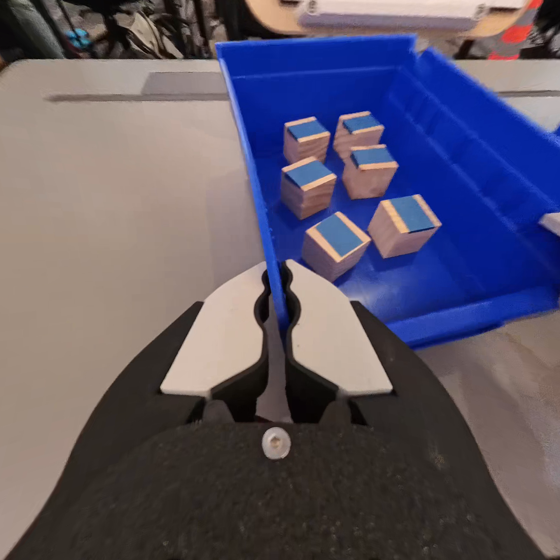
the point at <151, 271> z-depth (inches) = 9
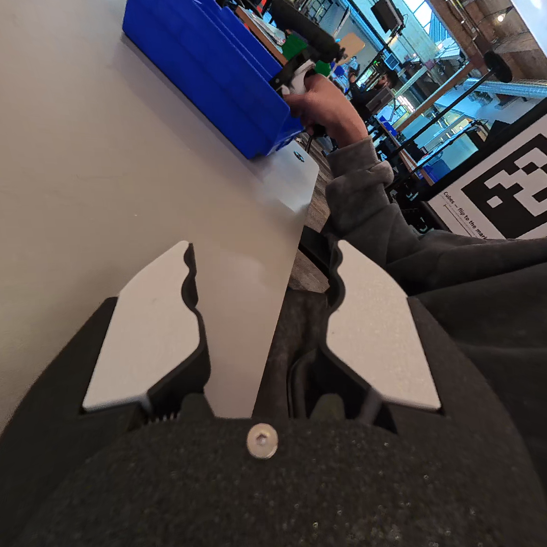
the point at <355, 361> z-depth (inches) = 3
